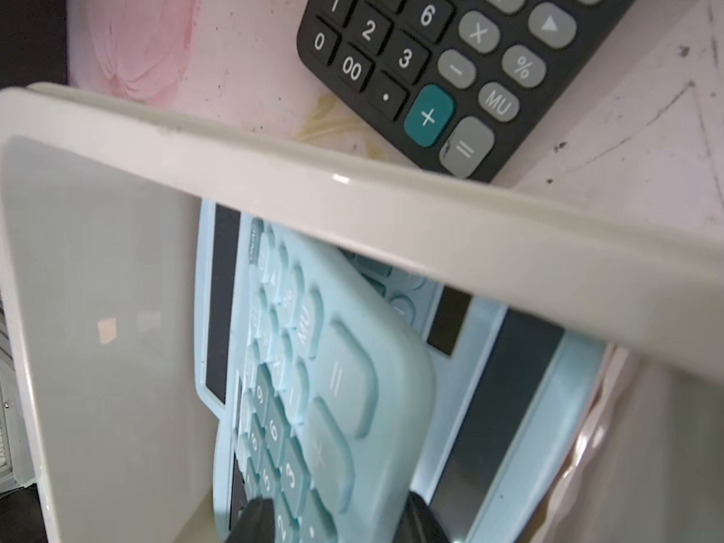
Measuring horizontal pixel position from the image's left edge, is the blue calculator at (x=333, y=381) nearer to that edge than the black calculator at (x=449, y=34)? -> yes
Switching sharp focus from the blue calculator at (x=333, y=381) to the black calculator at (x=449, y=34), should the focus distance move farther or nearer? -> farther
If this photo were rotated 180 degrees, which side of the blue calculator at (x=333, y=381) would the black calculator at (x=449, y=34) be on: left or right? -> left
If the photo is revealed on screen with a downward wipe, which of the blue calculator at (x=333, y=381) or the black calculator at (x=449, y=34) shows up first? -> the black calculator
